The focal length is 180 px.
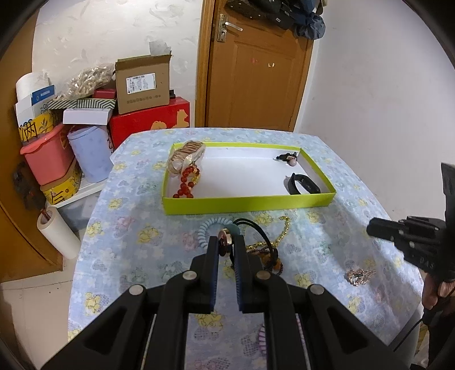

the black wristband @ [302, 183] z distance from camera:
31 cm
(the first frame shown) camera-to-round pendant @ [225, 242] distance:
11 cm
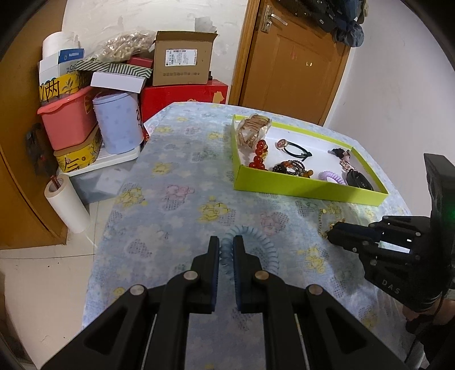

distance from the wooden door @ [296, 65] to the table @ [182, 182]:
113 cm
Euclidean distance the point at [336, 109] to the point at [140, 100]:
152 cm
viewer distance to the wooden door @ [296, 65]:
81 cm
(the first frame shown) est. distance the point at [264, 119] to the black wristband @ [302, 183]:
107 cm
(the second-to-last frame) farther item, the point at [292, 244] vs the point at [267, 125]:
the point at [267, 125]
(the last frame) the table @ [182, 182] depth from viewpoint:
20 cm
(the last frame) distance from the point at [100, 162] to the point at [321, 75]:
147 cm
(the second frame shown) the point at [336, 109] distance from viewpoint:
119 cm
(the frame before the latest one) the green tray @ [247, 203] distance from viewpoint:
24 cm
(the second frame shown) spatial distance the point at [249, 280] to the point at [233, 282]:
6 cm
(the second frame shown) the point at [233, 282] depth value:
13 cm
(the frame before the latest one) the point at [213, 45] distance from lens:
73 cm
